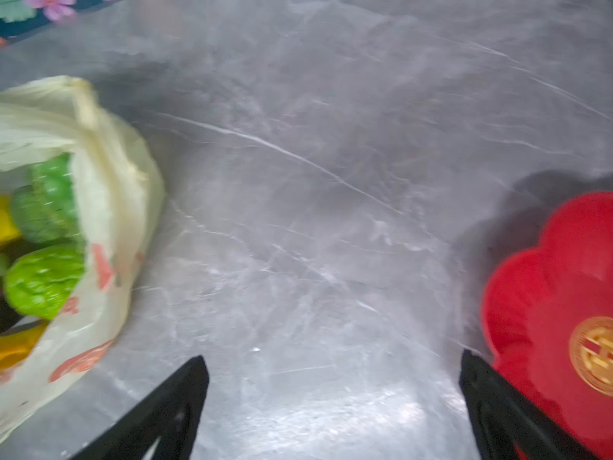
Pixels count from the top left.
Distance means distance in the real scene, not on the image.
measured distance pixel (360, 237) to pixel (197, 258) - 19 centimeters.
measured distance pixel (265, 388) to the red plate at (600, 303) - 32 centimeters.
measured distance pixel (61, 131) to pixel (193, 15) - 24 centimeters.
measured distance pixel (208, 24) to pixel (174, 236) - 26 centimeters.
pixel (265, 388) depth (from camera) - 27 centimeters.
nearest pick (the red plate at (600, 303), pixel (174, 236)) - The red plate at (600, 303).
range to pixel (197, 258) - 31 centimeters.
pixel (208, 24) depth - 35 centimeters.
